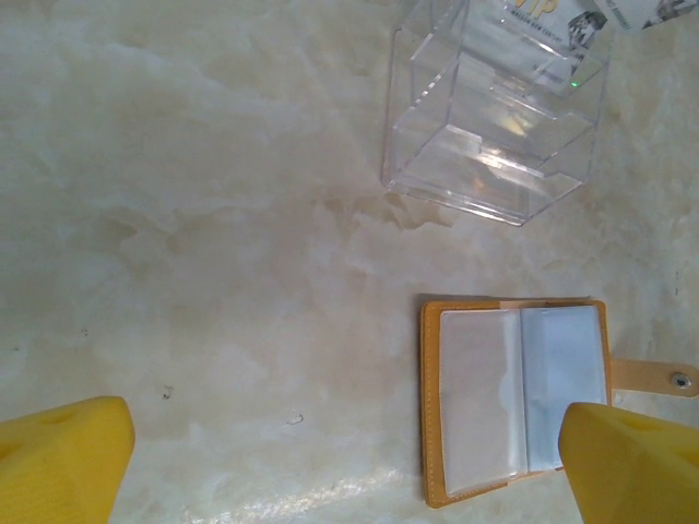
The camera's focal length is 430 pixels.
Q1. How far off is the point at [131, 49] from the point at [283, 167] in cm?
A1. 7.8cm

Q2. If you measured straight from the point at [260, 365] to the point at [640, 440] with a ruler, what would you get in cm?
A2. 14.5cm

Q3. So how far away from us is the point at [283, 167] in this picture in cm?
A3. 20.2cm

